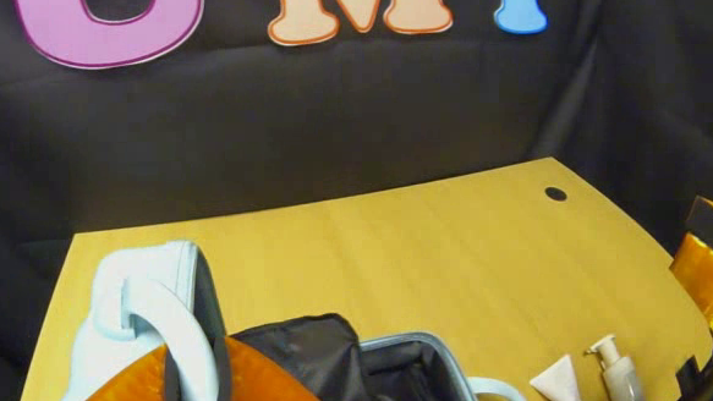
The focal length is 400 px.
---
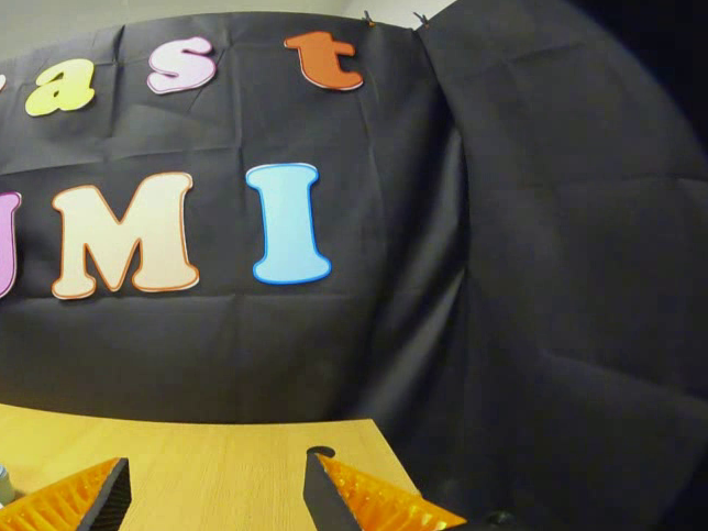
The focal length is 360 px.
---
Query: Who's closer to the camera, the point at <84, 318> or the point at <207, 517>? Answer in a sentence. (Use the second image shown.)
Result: Of the point at <207, 517> and the point at <84, 318>, the one nearer the lens is the point at <207, 517>.
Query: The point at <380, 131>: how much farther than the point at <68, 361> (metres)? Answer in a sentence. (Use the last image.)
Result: The range offset of the point at <380, 131> beyond the point at <68, 361> is 0.262m.
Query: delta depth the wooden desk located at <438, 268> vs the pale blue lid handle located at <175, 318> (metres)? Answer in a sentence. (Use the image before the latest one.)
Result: The front-to-back separation from the pale blue lid handle located at <175, 318> back to the wooden desk located at <438, 268> is 0.491m.
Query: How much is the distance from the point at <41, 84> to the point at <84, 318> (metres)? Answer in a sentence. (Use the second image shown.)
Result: The actual distance between the point at <41, 84> and the point at <84, 318> is close to 0.871m.
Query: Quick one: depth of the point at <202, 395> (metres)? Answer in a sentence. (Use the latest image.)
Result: In camera coordinates, the point at <202, 395> has a depth of 0.694m.
